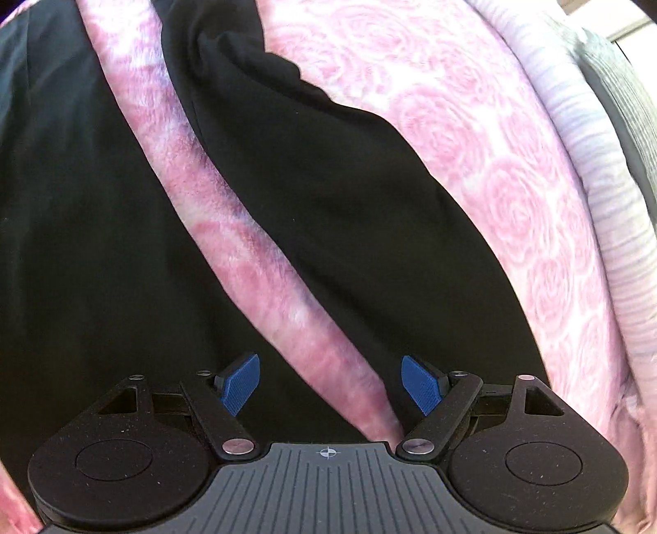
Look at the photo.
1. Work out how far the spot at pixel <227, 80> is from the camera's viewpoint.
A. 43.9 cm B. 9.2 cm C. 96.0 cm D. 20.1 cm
D
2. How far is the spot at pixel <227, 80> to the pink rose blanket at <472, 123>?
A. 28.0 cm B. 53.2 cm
A
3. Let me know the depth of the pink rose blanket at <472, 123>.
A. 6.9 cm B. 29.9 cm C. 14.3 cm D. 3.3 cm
B
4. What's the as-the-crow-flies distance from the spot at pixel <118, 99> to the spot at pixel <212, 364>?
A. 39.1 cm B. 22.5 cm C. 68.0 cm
B
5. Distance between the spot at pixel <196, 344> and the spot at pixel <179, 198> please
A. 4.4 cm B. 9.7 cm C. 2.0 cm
B
